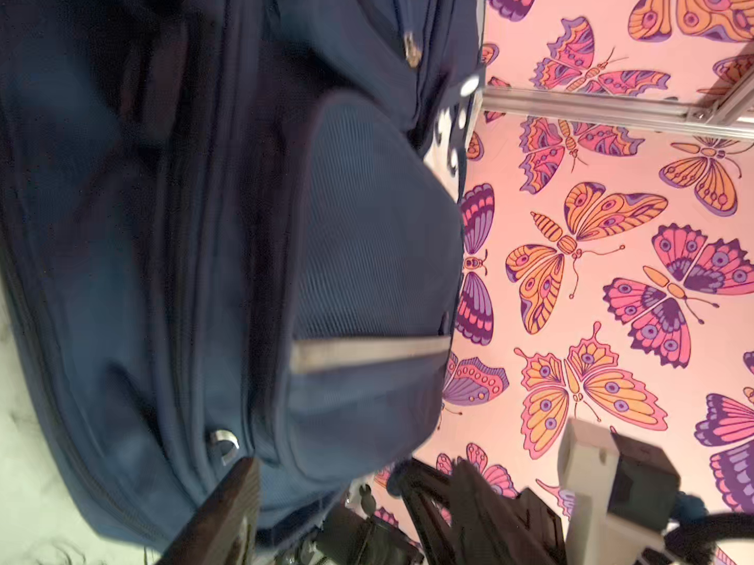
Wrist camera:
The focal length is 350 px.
Input: in gripper-cam coordinates, is the bag at column 225, row 221 an up move or a down move? Tell me briefly.
Output: Looks like up.
Input: how far left or right do the fingers have to go to be in line with the bag at column 225, row 221
Measure in centimetres. Tell me briefly.
Output: Best guess: 4.3 cm to the left.
Input: Does the TCP fall short of the bag at column 225, row 221 after 3.6 cm along its heading? Answer yes or no.
Output: Yes
